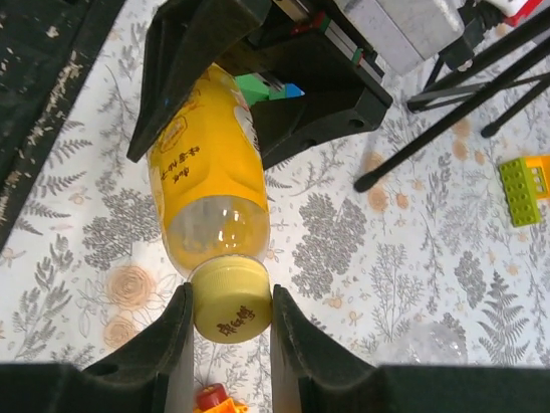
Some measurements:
Ranked by vertical place in the image, with rank 1 nearest the top edge, which of the yellow cap at 231,285 or the bottle at 206,169 has the higher-numbered rank? Answer: the yellow cap
If you cropped rows off the bottom of the photo one at a time, which of the bottle at 206,169 or the yellow cap at 231,285 would disappear first? Answer: the yellow cap
